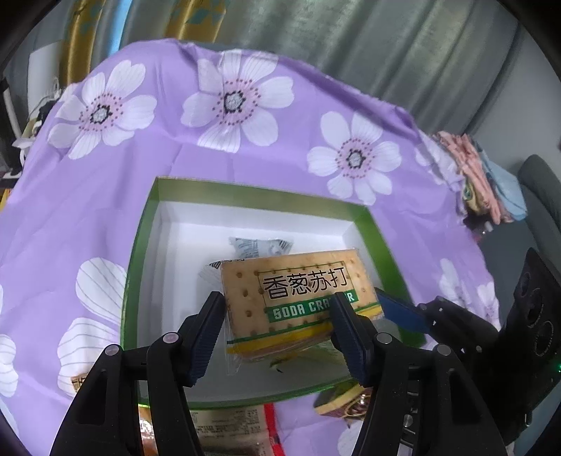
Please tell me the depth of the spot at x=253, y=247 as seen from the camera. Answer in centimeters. 20.8
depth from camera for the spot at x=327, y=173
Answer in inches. 17.4
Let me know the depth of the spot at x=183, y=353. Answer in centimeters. 6.7
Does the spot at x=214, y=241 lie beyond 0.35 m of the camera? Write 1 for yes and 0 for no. 0
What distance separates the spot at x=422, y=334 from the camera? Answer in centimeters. 17.4
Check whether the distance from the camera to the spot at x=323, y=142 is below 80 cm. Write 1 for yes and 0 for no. 1
